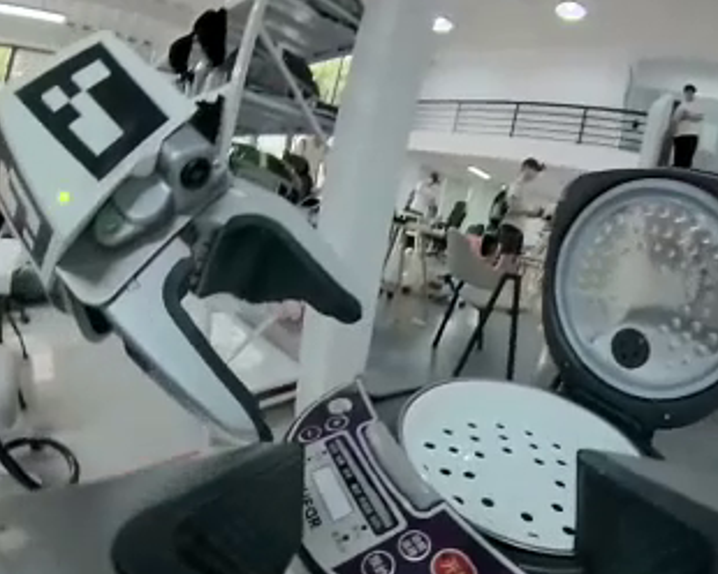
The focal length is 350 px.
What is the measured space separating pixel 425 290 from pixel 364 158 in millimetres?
2097

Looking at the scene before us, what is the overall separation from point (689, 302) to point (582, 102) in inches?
277.37

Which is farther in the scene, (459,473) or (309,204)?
(309,204)

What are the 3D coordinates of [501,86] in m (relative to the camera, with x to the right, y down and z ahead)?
(2.745, -4.134, 6.083)

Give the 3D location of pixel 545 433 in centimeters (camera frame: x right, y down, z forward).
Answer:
(20.7, 17.3, 34.4)

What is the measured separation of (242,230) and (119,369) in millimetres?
2202

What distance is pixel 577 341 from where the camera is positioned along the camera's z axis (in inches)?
14.35

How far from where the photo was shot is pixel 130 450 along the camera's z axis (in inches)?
54.16

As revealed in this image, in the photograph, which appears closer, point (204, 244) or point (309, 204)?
point (204, 244)

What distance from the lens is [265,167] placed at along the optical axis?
4.748ft

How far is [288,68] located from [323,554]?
1511mm

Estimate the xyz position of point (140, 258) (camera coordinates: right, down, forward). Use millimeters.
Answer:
(-101, -13, 154)

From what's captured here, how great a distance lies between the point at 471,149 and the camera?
6.650 meters

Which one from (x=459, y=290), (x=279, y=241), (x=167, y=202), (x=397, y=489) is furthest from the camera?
(x=459, y=290)

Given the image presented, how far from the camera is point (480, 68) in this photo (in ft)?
20.617

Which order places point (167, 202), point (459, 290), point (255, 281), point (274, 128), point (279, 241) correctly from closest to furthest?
point (167, 202) → point (279, 241) → point (255, 281) → point (274, 128) → point (459, 290)

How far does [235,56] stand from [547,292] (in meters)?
1.489

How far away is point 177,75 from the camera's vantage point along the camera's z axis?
5.417 feet

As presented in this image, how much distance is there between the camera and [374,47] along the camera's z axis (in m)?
1.259

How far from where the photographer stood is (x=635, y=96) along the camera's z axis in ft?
14.619

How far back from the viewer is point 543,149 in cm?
570.8

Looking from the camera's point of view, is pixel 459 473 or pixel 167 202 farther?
pixel 459 473

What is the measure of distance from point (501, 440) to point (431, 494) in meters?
0.200
